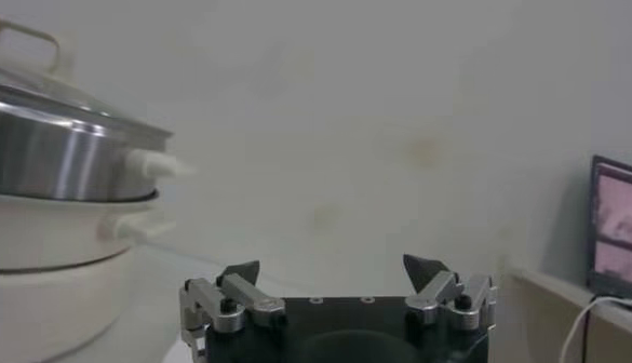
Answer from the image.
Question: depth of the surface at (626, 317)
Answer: 18.7 inches

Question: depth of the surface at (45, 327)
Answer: 11.8 inches

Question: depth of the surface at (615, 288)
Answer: 24.4 inches

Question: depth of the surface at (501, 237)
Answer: 27.9 inches

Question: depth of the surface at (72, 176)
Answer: 11.0 inches

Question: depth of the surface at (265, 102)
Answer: 26.8 inches

